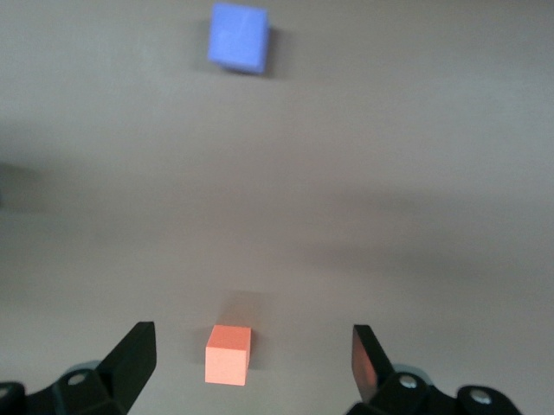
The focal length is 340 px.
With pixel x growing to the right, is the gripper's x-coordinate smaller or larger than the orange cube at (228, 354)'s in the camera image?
Larger.
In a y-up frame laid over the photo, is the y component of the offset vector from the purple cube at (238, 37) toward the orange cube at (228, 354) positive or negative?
Negative.
